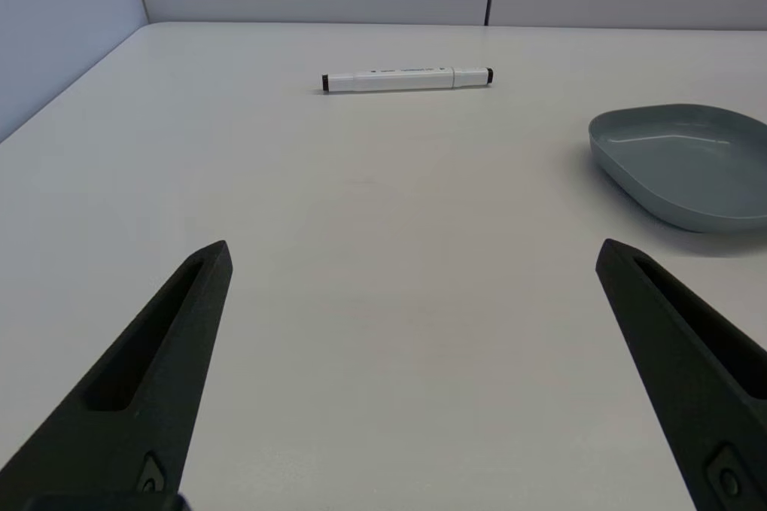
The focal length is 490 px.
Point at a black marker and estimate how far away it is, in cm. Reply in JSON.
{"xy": [407, 78], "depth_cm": 42.4}
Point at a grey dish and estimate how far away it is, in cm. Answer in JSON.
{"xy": [716, 165], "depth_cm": 33.2}
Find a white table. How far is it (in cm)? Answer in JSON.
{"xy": [377, 339], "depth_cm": 22.4}
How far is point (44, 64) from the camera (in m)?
0.414
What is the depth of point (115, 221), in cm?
29.1
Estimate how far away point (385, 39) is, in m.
0.538
